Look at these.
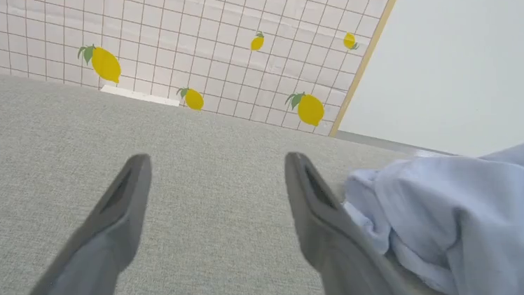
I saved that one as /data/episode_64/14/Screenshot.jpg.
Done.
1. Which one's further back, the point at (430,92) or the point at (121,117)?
The point at (430,92)
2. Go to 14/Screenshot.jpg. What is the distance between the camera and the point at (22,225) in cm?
Roughly 21.2 centimeters
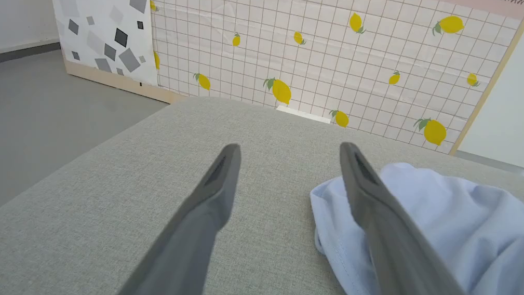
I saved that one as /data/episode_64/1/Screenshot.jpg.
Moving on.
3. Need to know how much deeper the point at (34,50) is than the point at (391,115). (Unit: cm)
Roughly 62.9 centimeters
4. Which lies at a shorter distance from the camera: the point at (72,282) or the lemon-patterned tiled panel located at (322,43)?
The point at (72,282)
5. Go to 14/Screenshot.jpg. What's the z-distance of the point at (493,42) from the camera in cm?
Roughly 116.3 centimeters
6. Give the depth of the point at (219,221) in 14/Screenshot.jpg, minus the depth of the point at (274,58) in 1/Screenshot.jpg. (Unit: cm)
-67.2 centimeters
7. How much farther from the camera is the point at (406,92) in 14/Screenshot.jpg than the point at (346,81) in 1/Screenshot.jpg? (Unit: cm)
32.4 centimeters
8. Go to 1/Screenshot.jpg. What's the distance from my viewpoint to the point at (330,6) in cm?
Roughly 79.3 centimeters
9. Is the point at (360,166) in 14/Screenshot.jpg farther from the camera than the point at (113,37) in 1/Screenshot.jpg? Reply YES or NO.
NO
